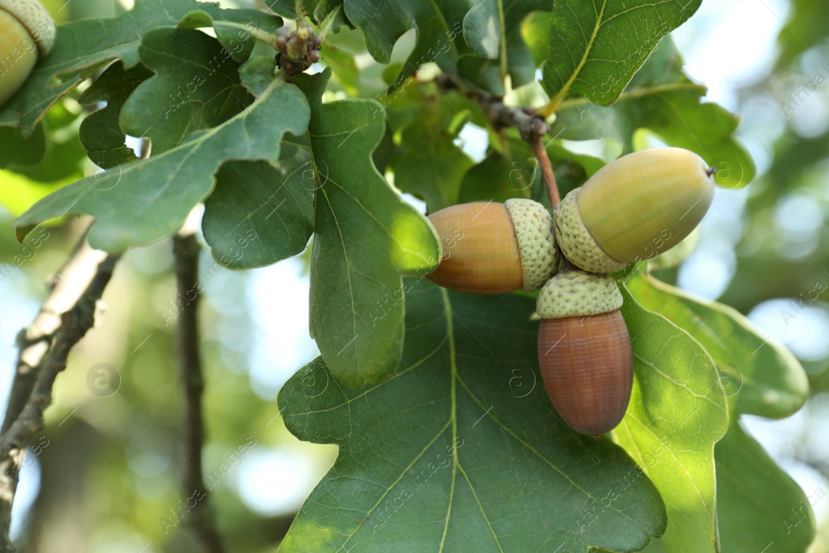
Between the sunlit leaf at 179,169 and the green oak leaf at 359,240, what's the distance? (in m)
0.031 m
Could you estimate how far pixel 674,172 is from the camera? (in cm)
14.6 cm
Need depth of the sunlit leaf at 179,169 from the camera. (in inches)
5.3 in
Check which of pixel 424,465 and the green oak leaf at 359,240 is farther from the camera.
pixel 424,465
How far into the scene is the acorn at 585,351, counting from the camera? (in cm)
15.1 cm
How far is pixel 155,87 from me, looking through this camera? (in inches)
5.8 in
